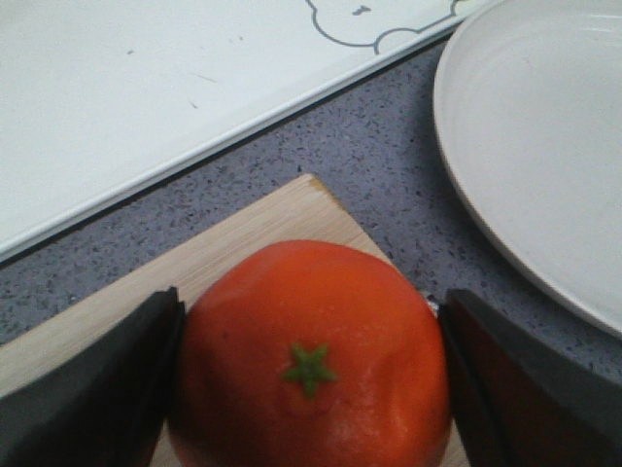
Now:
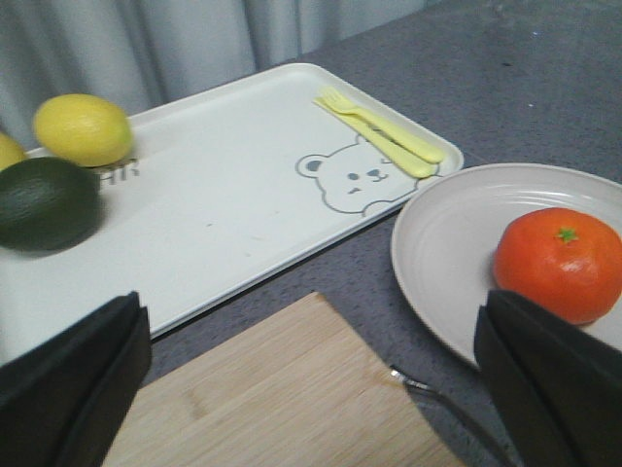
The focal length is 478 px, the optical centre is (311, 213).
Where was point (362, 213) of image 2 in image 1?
[375, 47]
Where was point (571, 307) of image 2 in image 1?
out of view
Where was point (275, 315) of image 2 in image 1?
[243, 212]
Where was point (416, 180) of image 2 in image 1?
[453, 1]
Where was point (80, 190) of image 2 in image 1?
out of view
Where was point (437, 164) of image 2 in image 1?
out of view
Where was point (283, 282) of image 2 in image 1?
[252, 153]
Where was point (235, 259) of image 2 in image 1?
[173, 112]
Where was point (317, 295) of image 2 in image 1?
[310, 180]
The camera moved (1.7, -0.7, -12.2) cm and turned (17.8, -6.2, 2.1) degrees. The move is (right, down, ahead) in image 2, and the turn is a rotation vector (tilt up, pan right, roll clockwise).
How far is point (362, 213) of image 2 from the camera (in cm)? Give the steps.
Match in image 1: (375, 47)
Lens distortion: small
Without the rotation = (375, 47) rotated by (-17.8, 6.2, -2.1) degrees = (421, 197)
Disparity in x = 421 - 362 = 59 px
Pixels from centre = 421 - 311 = 110 px
Depth = (focal length × move right - pixels from centre × move ahead) / disparity = (478 × 1.7 - 110 × (-12.2)) / 59 = (812.6 - (-1342)) / 59 = 2154.6 / 59 = 36.5 cm
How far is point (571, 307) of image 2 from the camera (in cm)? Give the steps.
Match in image 1: out of view, so can't triangulate
Depth by eye ≈ 26.4 cm
